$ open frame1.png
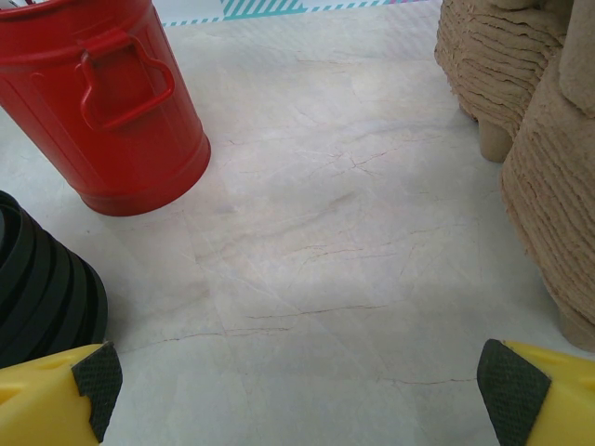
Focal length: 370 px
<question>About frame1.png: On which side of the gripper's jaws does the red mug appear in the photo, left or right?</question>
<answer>left</answer>
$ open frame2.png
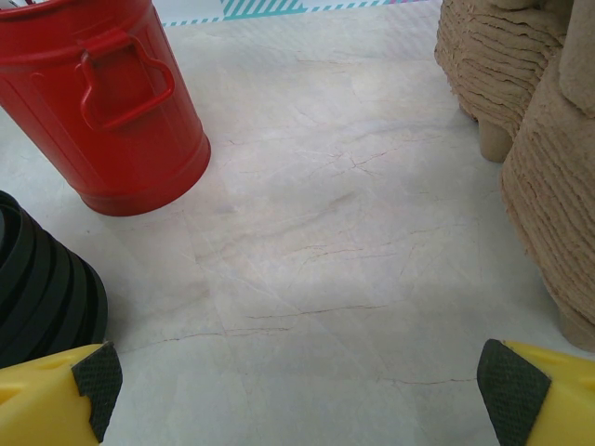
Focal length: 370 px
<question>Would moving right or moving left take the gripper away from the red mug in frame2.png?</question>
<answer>right</answer>
